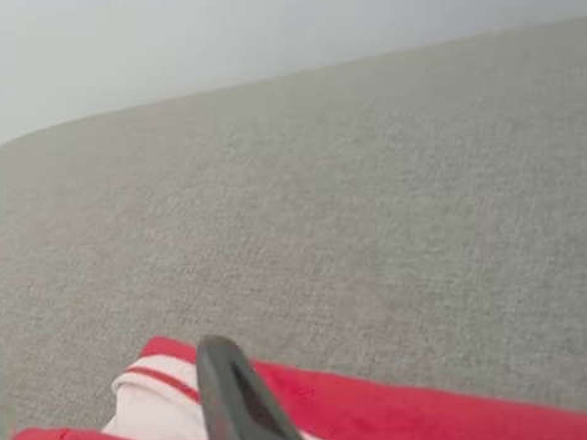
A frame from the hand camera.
Operator: Is the surface at x=462, y=126 nearer the camera than the surface at x=342, y=59, or is it the reverse?
Robot: The surface at x=462, y=126
Operator: How far from the camera would you say the surface at x=416, y=328 is?
Robot: 22.1 centimetres
Operator: If I'm looking through this camera, how far away is the surface at x=195, y=64?
Robot: 62.9 centimetres
